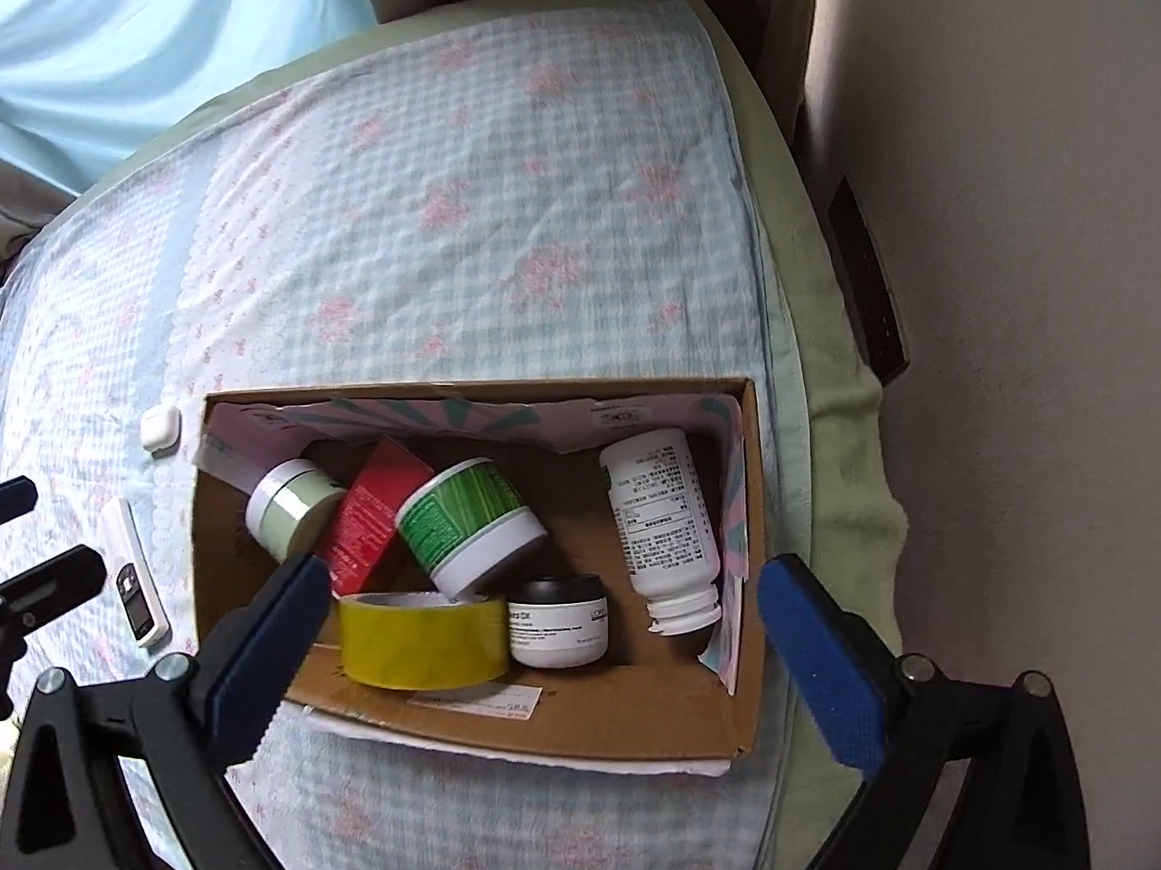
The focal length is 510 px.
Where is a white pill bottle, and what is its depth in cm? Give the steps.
Location: (661, 516)
Edges: (622, 544), (709, 521)
Size in the image = √((709 − 622)² + (544 − 521)²) = 90 px
True size ≈ 4.6 cm
Depth = focal length × true size ÷ size in the image = 510 × 4.6 ÷ 90 = 26.1 cm
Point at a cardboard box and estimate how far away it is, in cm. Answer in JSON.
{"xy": [647, 702], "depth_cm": 21.8}
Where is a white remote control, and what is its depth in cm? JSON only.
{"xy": [120, 542], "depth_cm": 37.6}
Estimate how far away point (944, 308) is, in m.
0.346
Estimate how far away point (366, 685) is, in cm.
23.6
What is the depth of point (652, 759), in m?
0.174
